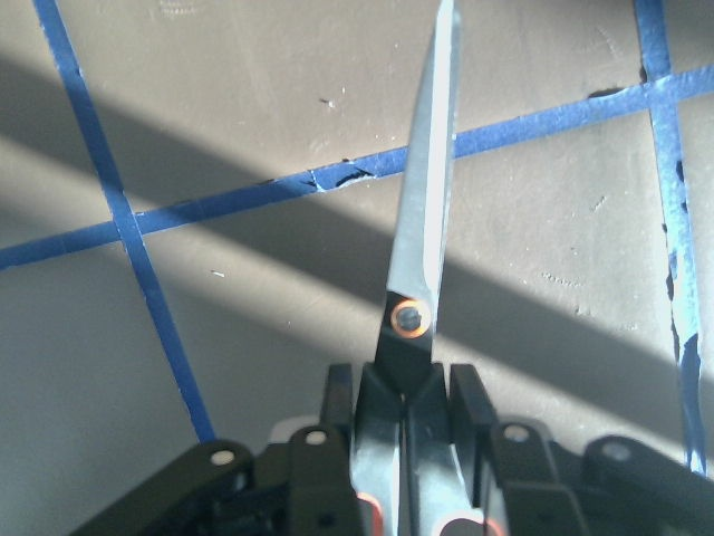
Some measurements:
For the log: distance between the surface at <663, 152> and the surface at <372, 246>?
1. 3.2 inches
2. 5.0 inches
2. 5.0 inches
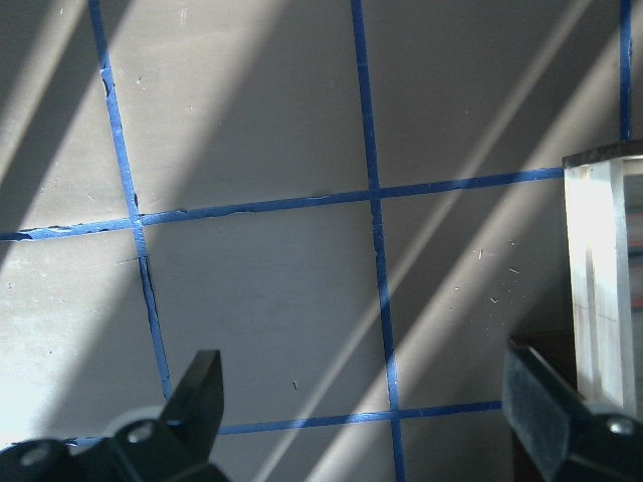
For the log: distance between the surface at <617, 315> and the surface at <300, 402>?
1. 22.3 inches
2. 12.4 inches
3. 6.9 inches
2. 12.4 inches
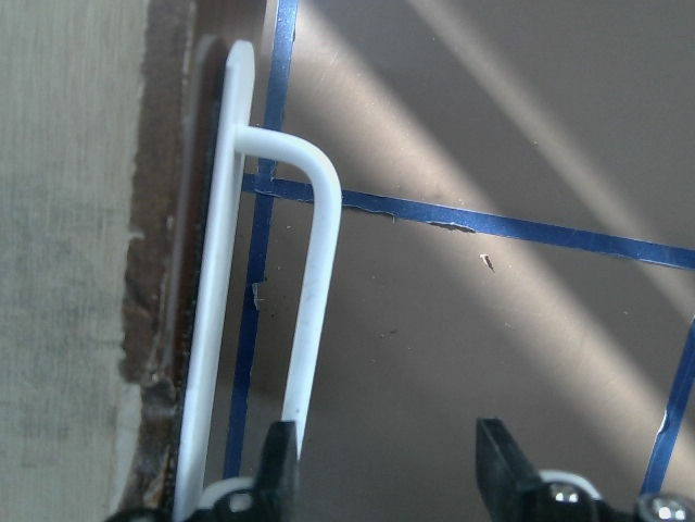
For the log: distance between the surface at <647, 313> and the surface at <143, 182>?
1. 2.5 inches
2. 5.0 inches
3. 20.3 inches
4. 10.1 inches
4. 10.1 inches
